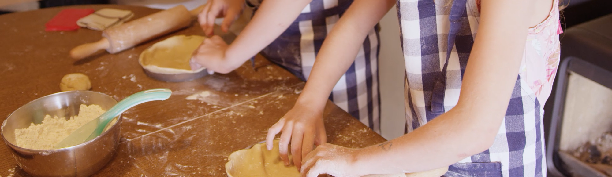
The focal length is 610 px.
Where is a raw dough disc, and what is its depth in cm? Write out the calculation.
Location: (171, 55)
Endpoints: (140, 64), (204, 37)
Span in the image = sqrt((204 - 140)**2 + (64 - 37)**2) = 69 px
Physical span ~ 18.5 cm
Depth = focal length * physical span / span in the image = 610 * 18.5 / 69 = 163.6 cm
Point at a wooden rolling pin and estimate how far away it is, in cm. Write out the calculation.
Location: (139, 31)
Endpoints: (70, 55), (202, 7)
Span in the image = sqrt((202 - 70)**2 + (55 - 7)**2) = 140 px
Physical span ~ 38.9 cm
Depth = focal length * physical span / span in the image = 610 * 38.9 / 140 = 169.5 cm
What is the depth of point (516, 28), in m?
1.027
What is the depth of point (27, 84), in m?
1.537
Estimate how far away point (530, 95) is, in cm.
121.6
